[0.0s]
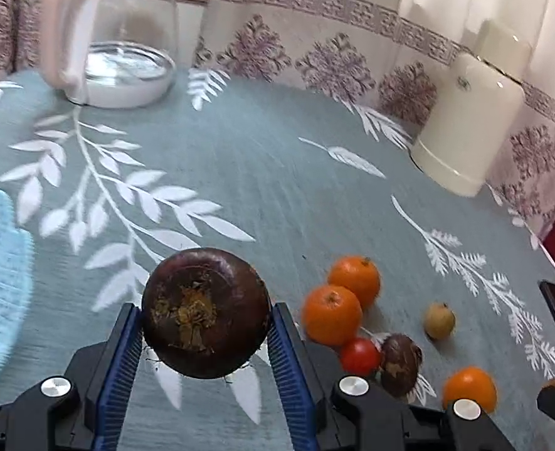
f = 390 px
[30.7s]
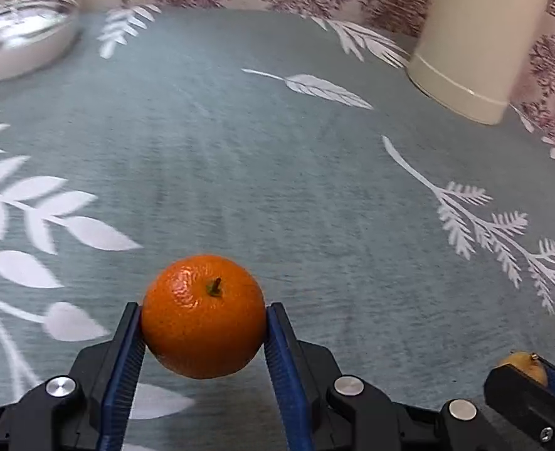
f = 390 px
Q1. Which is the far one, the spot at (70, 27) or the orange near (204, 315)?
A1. spot at (70, 27)

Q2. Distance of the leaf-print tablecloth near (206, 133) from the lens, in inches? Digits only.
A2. 9.7

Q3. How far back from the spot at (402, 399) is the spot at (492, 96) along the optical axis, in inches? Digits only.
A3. 7.7

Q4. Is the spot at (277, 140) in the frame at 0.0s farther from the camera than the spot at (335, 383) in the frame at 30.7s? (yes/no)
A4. Yes

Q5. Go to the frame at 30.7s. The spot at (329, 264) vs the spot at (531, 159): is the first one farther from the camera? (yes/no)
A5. No

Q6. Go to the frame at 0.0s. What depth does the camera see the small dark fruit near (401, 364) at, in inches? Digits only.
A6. 8.4

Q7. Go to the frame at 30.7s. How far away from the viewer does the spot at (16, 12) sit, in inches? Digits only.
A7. 11.2

